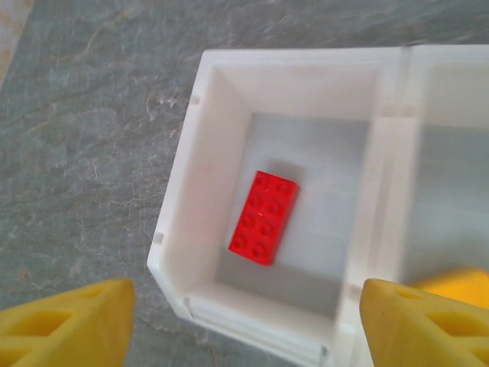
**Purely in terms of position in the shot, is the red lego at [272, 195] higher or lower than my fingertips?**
Higher

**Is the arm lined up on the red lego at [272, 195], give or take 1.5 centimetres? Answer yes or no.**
No

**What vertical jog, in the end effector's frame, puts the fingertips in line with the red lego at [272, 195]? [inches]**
1.3 down

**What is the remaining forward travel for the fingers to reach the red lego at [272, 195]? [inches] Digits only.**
4.8

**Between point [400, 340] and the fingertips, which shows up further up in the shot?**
The fingertips

